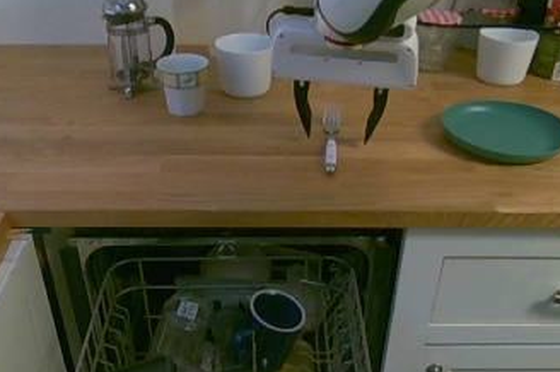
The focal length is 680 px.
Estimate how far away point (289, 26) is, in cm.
88.2
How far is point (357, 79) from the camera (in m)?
0.910
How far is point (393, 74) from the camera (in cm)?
89.3
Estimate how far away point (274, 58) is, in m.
0.917
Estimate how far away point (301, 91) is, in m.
0.952
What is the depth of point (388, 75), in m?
0.897
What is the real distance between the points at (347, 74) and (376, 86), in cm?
4.4
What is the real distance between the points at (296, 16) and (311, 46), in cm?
4.3
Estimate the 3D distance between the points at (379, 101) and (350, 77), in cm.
5.6
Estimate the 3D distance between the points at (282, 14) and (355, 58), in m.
0.112
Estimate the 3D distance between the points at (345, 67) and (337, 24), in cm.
18.8
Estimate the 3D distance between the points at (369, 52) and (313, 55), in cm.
7.4
